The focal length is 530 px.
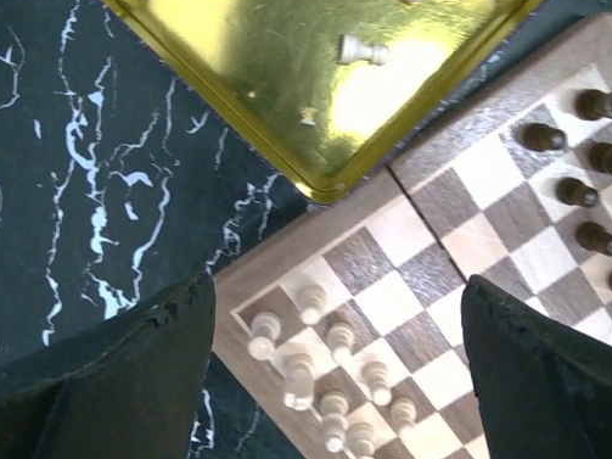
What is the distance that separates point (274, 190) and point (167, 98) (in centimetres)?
8.0

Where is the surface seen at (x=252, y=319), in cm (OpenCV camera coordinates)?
(-3.0, 5.2, 30.9)

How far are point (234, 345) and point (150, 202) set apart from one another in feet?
0.321

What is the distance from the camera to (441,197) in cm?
28.6

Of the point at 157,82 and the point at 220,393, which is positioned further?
the point at 220,393

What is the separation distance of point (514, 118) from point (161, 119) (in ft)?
0.648

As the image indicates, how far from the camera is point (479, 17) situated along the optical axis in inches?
11.15

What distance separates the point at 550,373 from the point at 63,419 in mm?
73

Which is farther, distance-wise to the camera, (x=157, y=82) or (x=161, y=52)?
(x=157, y=82)

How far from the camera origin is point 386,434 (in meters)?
0.324

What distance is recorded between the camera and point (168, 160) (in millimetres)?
314

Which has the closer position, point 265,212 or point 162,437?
point 162,437

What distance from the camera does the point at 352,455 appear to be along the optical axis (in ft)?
1.074

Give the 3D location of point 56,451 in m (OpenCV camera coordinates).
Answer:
(-0.032, 0.029, 0.070)

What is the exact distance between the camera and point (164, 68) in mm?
301

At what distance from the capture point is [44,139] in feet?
1.030

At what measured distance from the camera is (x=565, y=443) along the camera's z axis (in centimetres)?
7.8

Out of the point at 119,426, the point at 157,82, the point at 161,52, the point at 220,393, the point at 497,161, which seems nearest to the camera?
the point at 119,426

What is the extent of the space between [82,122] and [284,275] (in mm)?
146

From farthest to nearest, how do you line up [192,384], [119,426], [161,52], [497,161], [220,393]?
[220,393] > [497,161] > [161,52] > [192,384] > [119,426]

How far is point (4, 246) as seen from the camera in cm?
33.1

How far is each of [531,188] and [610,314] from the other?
0.093 metres

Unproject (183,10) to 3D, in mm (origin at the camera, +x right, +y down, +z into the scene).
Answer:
(-66, -119, 289)
